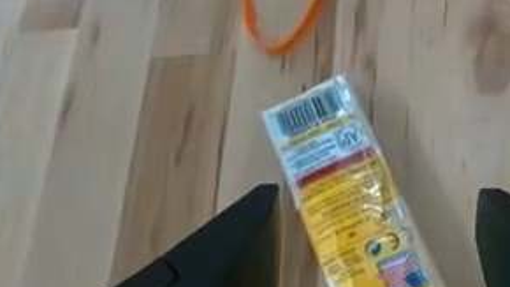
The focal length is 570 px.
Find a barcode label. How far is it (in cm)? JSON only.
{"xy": [299, 117], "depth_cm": 21.6}
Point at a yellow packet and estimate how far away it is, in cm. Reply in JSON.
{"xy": [378, 268], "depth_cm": 19.0}
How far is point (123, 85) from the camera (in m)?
0.26
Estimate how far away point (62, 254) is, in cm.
24.1
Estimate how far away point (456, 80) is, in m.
0.22
